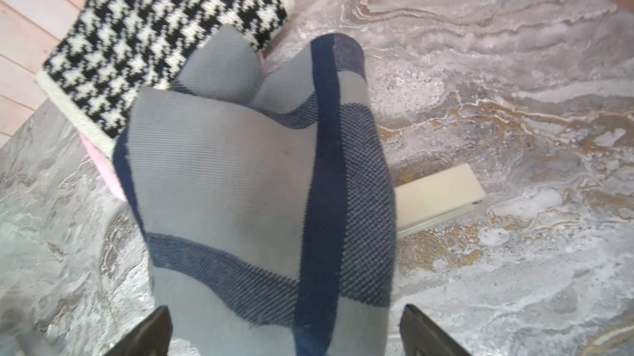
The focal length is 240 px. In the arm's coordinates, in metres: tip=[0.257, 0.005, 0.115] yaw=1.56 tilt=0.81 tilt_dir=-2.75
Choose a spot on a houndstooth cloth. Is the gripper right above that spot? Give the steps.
Houndstooth cloth: pixel (145, 21)
Going straight down, the gripper lands at: (340, 287)
Offset right in the image ≈ -0.159 m
Offset up in the image ≈ 0.225 m
Image right, in the arm's axes = (cos(yaw), sin(yaw)) = (cos(1.56), sin(1.56)) = (0.011, 1.000)
Image up, in the arm's axes = (-sin(yaw), cos(yaw)) = (-1.000, 0.011)
Move = offset right * image right + offset up * image up = -0.159 * (0.011, 1.000) + 0.225 * (-1.000, 0.011) = (-0.227, -0.157) m
Target = tip + move = (0.257, 0.005) + (-0.227, -0.157) = (0.030, -0.152) m
Length of the move = sqrt((-0.227)^2 + (-0.157)^2) = 0.276 m
Lined up (within 0.02 m)? 0.276 >= 0.02, so no
